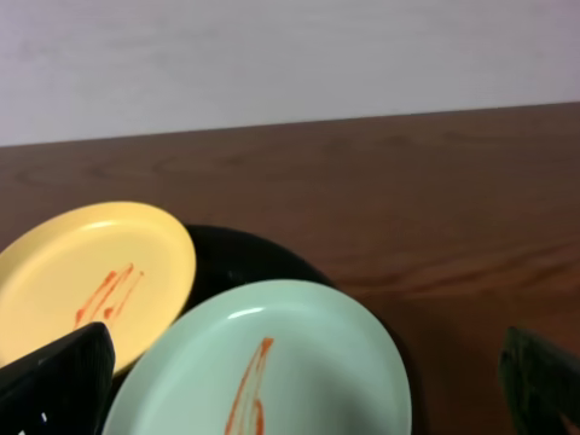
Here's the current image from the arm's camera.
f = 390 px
**how far sideways is the yellow plate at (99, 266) from the tool tip
(1) left: 18.5 cm
(2) right: 18.5 cm**
1

**What is the projected distance from the fingertips to the yellow plate along the approach direction?
(1) 5.1 cm
(2) 10.8 cm
(3) 23.1 cm**
3

